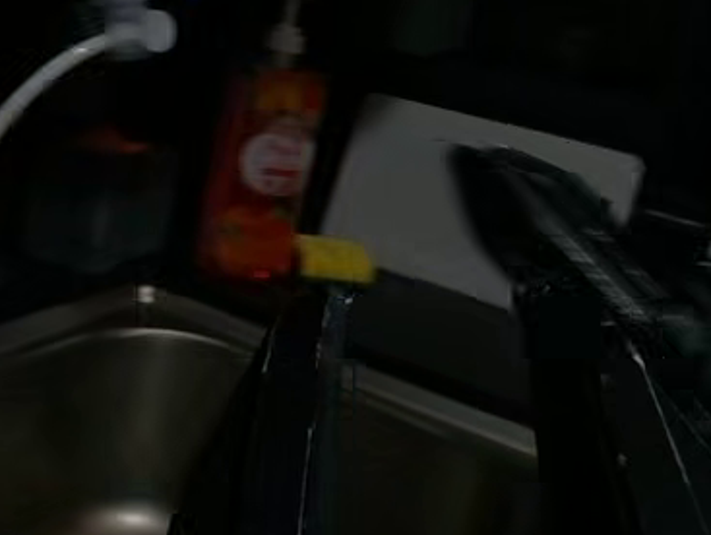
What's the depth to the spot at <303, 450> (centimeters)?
~7.6 cm
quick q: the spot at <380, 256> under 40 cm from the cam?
No
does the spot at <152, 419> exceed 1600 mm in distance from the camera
No
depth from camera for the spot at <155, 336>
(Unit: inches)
~25.2 in
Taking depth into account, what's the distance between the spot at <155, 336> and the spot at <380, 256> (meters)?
~0.278 m
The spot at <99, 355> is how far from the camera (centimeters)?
~61.5 cm
